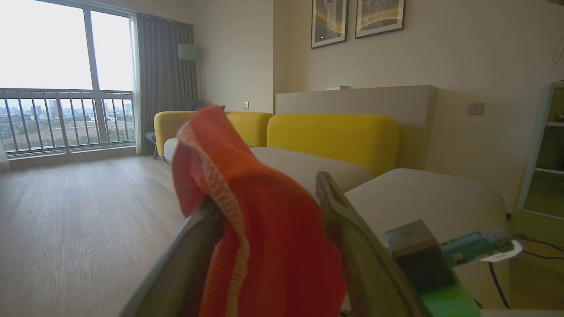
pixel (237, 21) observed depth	2.77 meters
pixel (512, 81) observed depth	1.25 meters
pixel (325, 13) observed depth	2.27 meters
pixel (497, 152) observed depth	1.34 meters
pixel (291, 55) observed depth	2.65 meters
